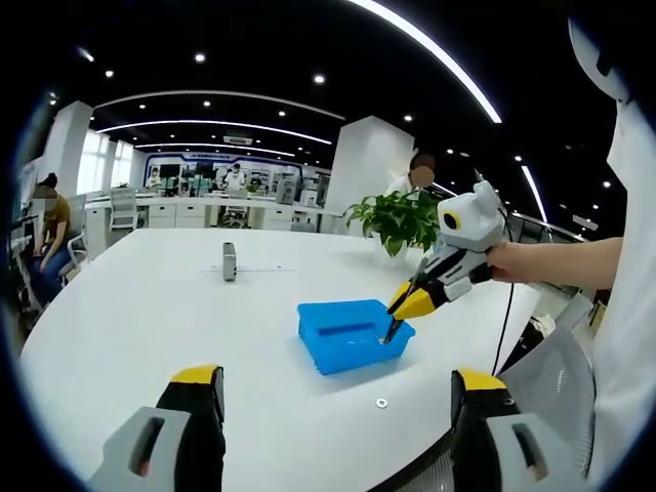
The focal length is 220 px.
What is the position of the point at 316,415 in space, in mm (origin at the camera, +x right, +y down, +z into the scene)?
(-28, 173, 204)

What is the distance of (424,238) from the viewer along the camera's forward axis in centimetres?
77.7

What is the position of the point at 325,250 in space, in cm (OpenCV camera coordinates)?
(-6.4, -6.2, 91.6)

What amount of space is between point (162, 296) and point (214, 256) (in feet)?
0.951

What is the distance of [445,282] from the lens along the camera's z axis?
0.221 metres

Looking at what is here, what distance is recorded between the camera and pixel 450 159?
3532 millimetres

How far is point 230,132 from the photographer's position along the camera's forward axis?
4.127 meters

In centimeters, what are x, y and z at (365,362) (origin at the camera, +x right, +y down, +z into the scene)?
(3.7, 14.3, 29.6)

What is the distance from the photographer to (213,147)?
4.215 m

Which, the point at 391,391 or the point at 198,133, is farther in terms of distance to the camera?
the point at 198,133

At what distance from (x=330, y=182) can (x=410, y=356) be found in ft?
12.090

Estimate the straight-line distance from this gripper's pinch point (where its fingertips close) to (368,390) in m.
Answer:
0.183

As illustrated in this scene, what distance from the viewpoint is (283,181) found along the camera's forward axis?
10.310ft

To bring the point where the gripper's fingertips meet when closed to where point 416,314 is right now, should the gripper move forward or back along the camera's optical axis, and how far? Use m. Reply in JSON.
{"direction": "forward", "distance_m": 0.113}

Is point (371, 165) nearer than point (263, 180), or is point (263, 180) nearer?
point (371, 165)

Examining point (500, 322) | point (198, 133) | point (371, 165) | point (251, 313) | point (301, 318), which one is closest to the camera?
point (301, 318)

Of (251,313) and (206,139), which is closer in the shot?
(251,313)

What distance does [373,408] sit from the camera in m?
0.226

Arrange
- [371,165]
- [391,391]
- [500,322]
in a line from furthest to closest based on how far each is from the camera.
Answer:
[371,165] > [500,322] > [391,391]

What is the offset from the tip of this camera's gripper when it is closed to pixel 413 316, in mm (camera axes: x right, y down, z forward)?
(79, -1, 115)

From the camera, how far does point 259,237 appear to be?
3.111 feet

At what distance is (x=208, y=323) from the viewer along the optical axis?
1.022 ft

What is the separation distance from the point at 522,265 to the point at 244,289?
518mm

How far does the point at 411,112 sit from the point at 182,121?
4.461 m

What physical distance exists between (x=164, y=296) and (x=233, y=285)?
0.558 feet

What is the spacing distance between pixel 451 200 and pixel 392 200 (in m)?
0.583

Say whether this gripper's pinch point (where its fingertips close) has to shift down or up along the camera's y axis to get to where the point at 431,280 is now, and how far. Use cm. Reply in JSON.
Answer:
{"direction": "up", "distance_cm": 4.1}
